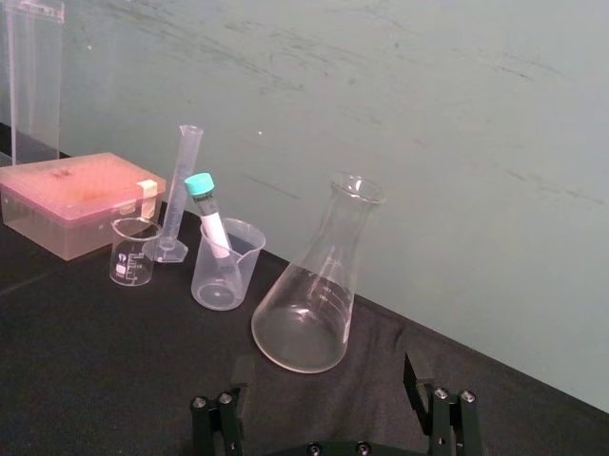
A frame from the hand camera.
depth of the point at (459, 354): 38.6cm
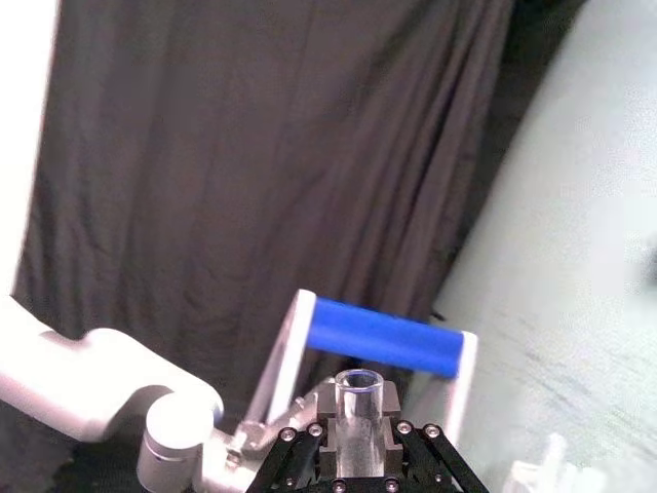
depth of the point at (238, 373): 124.2cm
